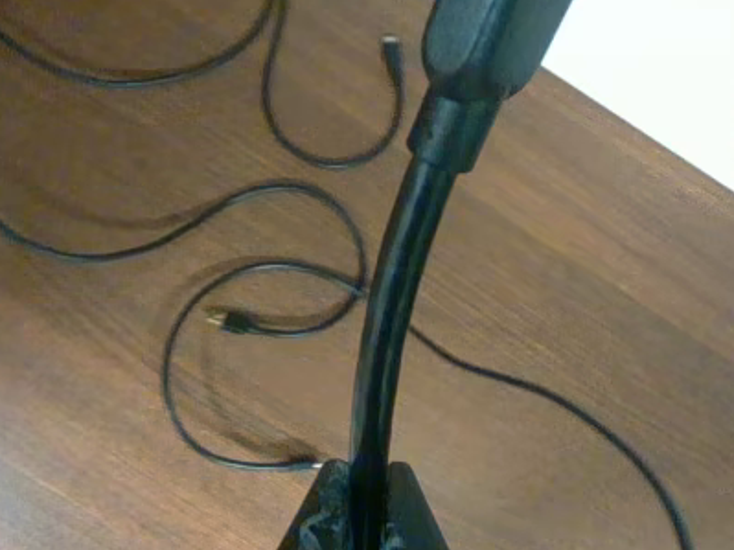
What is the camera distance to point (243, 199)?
499 millimetres

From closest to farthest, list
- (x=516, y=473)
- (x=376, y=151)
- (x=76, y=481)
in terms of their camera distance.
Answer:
(x=76, y=481), (x=516, y=473), (x=376, y=151)

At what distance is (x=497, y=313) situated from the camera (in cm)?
51.0

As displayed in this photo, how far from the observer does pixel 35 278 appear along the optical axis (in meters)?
0.47

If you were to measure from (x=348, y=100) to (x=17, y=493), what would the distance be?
1.331 feet

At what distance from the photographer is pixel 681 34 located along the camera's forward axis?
44.9 cm

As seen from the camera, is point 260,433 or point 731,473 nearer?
point 260,433

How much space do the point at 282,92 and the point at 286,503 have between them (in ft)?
1.12

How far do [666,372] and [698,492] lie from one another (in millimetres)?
104

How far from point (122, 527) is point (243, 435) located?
10.8 cm

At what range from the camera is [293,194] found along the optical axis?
1.662 ft

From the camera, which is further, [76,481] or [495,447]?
[495,447]

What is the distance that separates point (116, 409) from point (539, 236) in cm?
37.7

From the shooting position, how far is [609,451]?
0.50m

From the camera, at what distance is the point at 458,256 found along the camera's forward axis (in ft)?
1.69

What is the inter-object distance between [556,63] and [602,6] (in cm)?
8.3

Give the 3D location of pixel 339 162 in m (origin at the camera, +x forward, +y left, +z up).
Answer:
(0.516, 0.024, 0.096)

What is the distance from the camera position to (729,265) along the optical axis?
548 mm

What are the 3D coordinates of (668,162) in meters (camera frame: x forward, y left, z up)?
(0.560, -0.286, 0.106)

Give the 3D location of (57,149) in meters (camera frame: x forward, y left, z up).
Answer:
(0.487, 0.250, 0.101)

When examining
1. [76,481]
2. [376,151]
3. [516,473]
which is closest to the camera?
[76,481]

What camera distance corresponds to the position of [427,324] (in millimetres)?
500

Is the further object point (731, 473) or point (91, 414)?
point (731, 473)
